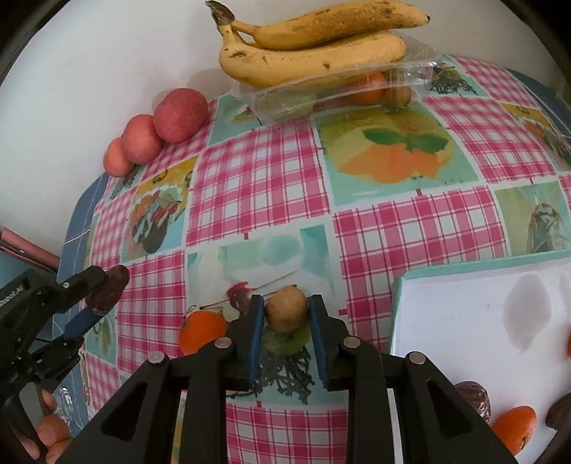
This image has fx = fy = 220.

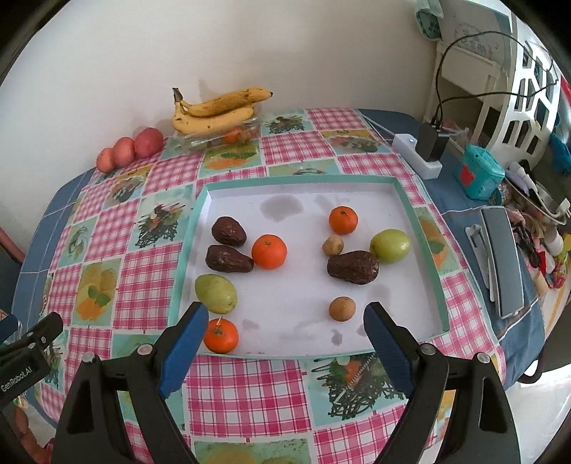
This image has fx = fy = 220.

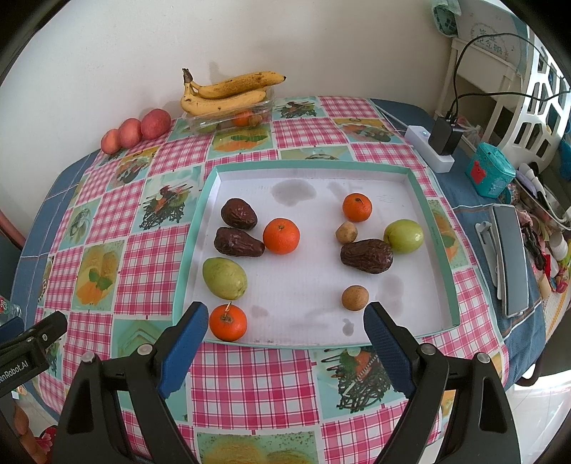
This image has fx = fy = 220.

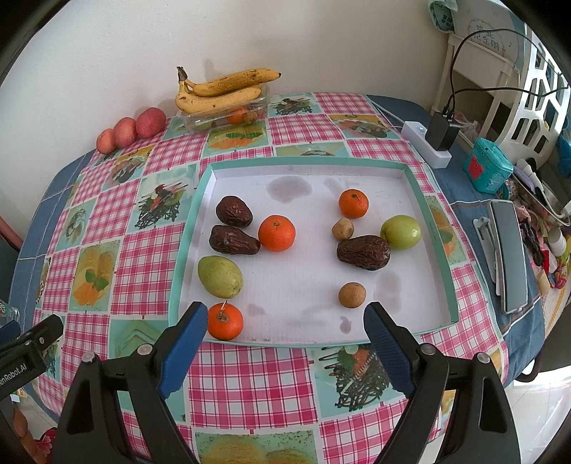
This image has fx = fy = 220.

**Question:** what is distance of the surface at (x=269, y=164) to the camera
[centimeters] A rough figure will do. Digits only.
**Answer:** 29

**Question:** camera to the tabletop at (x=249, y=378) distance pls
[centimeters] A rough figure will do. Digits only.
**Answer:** 18

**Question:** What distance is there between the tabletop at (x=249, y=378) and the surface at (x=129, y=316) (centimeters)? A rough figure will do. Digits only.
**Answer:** 17

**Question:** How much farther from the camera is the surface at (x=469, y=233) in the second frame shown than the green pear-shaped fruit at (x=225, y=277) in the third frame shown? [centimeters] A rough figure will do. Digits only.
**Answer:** 6

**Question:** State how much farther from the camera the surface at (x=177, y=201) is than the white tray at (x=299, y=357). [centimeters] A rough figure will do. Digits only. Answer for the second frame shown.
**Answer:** 14

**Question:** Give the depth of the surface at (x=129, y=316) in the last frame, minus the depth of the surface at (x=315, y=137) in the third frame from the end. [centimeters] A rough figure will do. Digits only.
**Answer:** -20

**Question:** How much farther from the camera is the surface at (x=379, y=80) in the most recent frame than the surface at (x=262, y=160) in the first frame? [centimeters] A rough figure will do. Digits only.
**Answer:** 25

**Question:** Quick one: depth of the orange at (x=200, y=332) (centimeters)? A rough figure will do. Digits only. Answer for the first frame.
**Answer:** 12

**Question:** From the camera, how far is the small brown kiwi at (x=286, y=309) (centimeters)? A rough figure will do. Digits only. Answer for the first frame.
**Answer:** 11

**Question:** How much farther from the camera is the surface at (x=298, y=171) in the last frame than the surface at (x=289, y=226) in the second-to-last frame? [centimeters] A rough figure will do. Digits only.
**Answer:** 7

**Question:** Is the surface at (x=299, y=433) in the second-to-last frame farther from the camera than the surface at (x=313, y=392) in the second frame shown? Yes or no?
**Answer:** no

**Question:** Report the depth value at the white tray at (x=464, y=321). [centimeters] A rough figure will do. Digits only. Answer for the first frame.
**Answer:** 9

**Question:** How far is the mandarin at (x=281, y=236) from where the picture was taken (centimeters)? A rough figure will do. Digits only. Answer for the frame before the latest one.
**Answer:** 22

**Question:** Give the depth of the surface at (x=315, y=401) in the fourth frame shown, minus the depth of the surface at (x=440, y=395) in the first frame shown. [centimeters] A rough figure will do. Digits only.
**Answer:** 12

